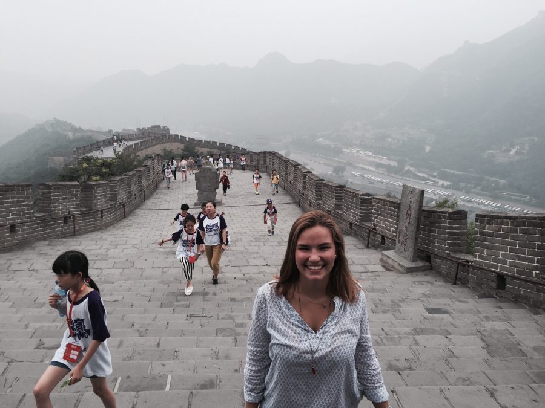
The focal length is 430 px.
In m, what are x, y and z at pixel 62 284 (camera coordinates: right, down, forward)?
(-1.23, 0.47, 2.52)

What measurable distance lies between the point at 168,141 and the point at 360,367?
44.1 meters

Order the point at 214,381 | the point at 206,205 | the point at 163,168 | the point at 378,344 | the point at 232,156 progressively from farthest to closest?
the point at 232,156, the point at 163,168, the point at 206,205, the point at 378,344, the point at 214,381

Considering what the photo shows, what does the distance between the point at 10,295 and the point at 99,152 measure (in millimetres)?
44224

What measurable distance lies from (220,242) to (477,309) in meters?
3.23

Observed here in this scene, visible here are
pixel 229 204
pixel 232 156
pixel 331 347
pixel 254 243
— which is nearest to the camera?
pixel 331 347

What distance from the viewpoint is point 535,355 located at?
142 inches

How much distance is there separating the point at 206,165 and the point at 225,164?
1077 centimetres

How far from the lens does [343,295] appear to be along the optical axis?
5.99 feet

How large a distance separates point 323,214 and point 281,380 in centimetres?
69

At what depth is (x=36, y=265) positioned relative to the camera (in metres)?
7.11

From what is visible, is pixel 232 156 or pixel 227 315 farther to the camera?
pixel 232 156

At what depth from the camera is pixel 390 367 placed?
134 inches

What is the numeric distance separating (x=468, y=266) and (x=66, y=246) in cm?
726

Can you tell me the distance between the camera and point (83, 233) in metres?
10.3

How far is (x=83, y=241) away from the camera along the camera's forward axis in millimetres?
9203

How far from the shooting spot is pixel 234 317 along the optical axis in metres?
4.58

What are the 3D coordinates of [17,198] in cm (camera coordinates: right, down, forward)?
(-485, -10, 823)

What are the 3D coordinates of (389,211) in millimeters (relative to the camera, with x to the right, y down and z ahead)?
(2055, 128, 7617)

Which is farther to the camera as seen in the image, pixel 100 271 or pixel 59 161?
pixel 59 161

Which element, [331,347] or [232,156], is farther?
[232,156]

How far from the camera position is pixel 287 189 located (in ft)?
59.9

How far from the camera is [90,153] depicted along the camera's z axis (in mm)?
46250
